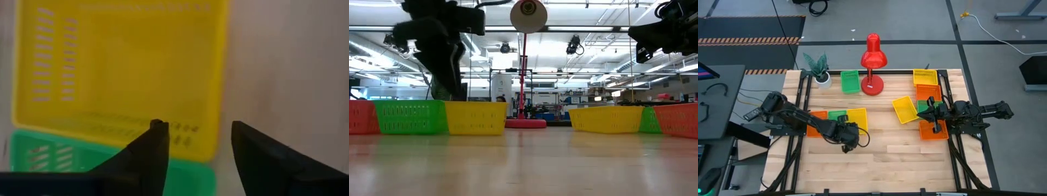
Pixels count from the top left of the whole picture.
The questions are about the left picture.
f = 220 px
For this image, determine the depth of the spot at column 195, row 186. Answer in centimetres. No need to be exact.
19 centimetres, roughly.
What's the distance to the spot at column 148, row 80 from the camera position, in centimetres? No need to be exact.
Its depth is about 19 centimetres.
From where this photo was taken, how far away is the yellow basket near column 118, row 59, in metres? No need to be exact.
That's 0.20 metres.
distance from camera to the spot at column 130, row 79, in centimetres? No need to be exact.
About 20 centimetres from the camera.
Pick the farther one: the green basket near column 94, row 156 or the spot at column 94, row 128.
I think the green basket near column 94, row 156.
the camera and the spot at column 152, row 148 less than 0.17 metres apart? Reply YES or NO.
YES
